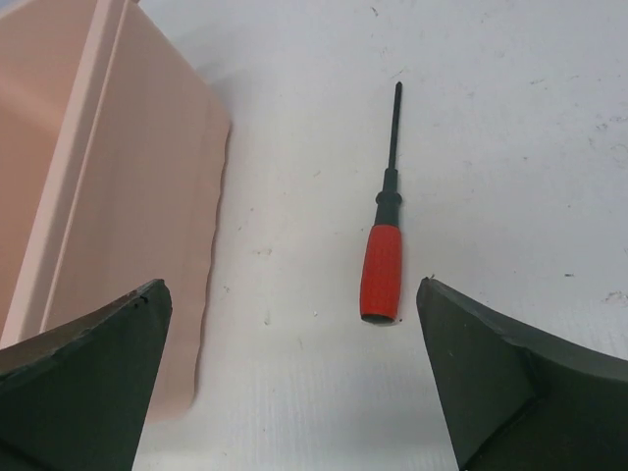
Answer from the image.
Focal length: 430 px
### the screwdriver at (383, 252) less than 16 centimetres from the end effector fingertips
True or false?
true

